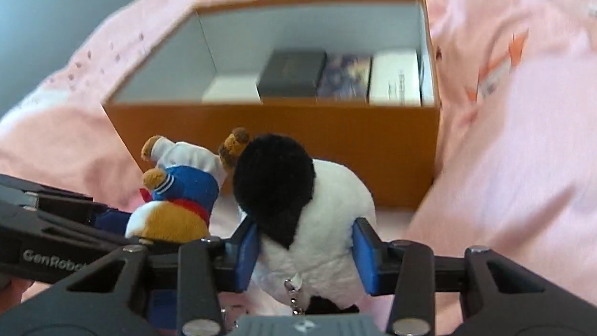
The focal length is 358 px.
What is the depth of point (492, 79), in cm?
33.5
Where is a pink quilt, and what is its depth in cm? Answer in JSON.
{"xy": [551, 130], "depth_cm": 17.8}
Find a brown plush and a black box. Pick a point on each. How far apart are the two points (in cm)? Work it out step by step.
Brown plush: at (180, 196), depth ~ 21.3 cm
Black box: at (292, 74), depth ~ 42.0 cm
Offset across the image ~ 12.9 cm
Depth offset = 42.0 - 21.3 = 20.7 cm
Straight-line distance = sqrt(offset across the image**2 + depth offset**2) = sqrt(12.9**2 + 20.7**2) = 24.4 cm
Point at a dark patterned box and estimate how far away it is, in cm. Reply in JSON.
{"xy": [347, 74], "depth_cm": 42.0}
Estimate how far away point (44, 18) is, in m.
1.141
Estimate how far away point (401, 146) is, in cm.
25.3
